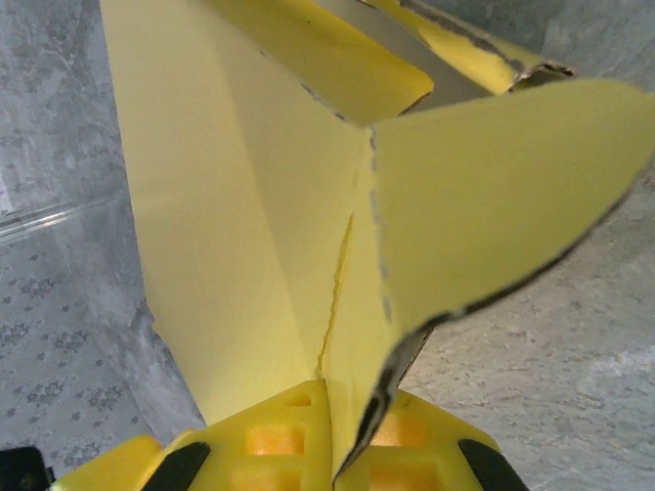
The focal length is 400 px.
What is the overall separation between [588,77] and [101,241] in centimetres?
40.3

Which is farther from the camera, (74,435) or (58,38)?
(74,435)

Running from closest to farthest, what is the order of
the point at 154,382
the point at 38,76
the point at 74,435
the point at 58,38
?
1. the point at 58,38
2. the point at 38,76
3. the point at 154,382
4. the point at 74,435

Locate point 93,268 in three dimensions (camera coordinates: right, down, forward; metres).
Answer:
(-0.267, 0.026, 0.451)

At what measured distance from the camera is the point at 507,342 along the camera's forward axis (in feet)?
0.37

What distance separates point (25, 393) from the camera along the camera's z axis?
622mm

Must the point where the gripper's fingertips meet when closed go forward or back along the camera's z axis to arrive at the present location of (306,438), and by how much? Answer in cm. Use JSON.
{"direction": "back", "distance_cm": 2.8}

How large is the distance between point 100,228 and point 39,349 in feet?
1.46

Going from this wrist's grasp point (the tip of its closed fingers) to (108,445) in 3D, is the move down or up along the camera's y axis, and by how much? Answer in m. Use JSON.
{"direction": "down", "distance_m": 0.284}

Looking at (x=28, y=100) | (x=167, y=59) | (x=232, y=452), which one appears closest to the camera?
(x=232, y=452)

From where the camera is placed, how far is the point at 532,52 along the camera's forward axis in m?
0.08

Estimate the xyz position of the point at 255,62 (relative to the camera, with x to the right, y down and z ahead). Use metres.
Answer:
(-0.019, -0.048, 0.104)

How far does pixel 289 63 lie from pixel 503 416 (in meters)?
0.12

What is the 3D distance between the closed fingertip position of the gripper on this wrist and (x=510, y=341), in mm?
55

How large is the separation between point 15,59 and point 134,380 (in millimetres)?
425

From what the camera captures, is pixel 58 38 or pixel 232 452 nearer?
pixel 232 452

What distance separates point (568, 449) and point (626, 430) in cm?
2.0

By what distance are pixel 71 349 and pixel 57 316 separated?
0.07m

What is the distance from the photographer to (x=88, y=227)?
1.287 feet

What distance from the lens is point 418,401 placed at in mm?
77

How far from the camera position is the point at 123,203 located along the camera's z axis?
29.1 centimetres

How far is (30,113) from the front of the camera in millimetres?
367

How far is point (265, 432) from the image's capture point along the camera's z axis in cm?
7.2

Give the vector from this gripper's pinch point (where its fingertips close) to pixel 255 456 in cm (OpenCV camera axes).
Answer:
(-1.2, -0.4, -3.4)

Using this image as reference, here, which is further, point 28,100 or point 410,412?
point 28,100

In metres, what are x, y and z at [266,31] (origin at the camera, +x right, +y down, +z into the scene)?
(-0.016, -0.056, 0.103)

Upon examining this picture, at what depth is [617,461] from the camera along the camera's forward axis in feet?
0.34
